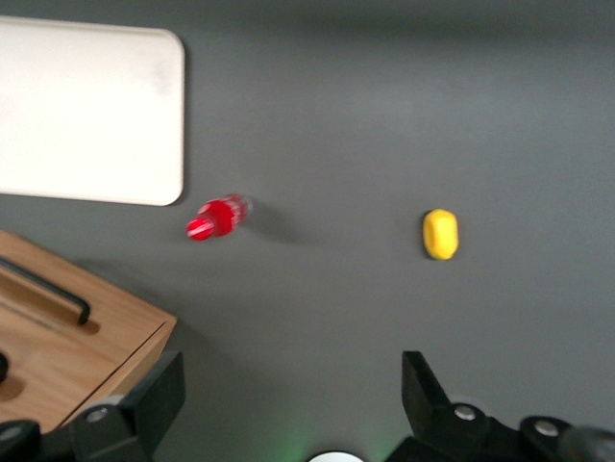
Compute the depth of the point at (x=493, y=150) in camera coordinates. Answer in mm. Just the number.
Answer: 588
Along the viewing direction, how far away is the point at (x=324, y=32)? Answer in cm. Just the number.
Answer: 55.7
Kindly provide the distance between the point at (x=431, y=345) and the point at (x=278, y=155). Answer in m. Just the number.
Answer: 0.427
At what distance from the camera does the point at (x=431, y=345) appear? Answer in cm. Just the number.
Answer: 66.0
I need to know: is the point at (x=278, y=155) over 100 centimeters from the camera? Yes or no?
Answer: no
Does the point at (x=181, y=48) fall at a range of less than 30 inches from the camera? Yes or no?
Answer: yes
